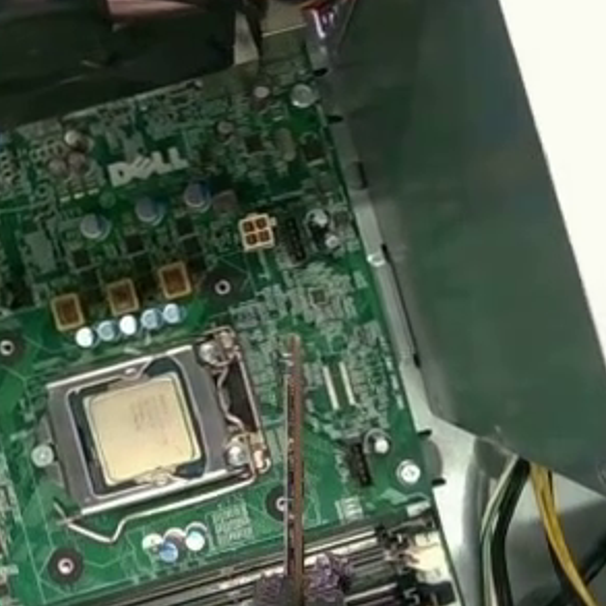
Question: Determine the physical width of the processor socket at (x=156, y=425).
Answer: 4.5 centimetres

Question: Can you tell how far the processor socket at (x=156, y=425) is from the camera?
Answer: 27.0 centimetres

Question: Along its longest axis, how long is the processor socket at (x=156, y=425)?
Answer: 6.8 centimetres

